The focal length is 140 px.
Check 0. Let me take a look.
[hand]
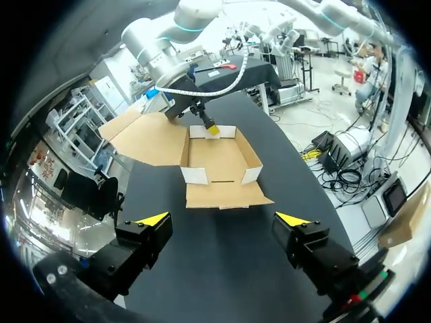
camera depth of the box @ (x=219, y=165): 0.32 m
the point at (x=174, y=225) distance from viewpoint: 0.37 m
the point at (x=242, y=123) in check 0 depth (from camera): 0.54 m
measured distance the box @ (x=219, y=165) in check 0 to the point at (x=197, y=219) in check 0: 0.16 m
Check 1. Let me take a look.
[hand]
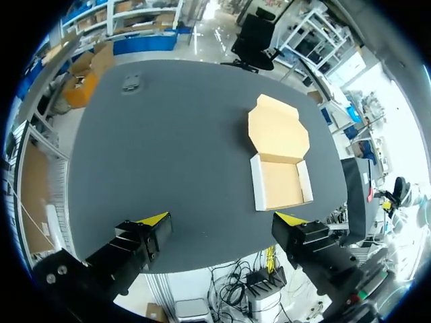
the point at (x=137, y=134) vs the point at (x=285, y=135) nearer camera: the point at (x=137, y=134)
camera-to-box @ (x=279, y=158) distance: 0.40 m
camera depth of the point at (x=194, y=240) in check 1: 0.28 m
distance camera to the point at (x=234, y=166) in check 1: 0.37 m
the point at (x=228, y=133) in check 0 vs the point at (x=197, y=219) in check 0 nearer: the point at (x=197, y=219) in check 0
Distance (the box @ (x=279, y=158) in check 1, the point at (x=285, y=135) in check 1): 0.08 m
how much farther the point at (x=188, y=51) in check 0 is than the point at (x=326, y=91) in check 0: 1.41 m
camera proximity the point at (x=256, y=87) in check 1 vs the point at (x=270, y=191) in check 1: the point at (x=270, y=191) in check 1
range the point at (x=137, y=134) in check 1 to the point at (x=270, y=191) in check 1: 0.39 m
